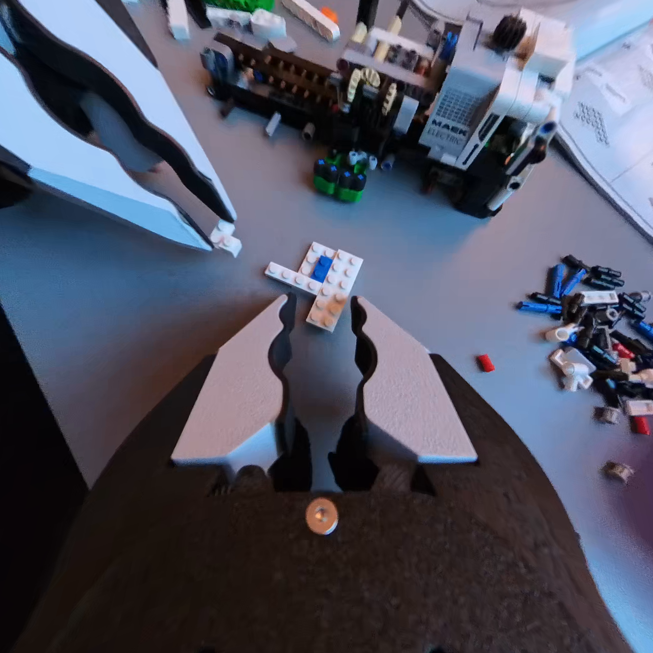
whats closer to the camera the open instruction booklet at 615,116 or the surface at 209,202 the surface at 209,202
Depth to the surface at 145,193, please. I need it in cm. 11.3 cm
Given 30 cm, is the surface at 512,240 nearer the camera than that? yes
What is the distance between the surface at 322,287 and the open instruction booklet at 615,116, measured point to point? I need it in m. 0.268 m
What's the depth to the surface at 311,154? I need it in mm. 185 mm
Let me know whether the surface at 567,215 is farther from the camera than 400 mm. no
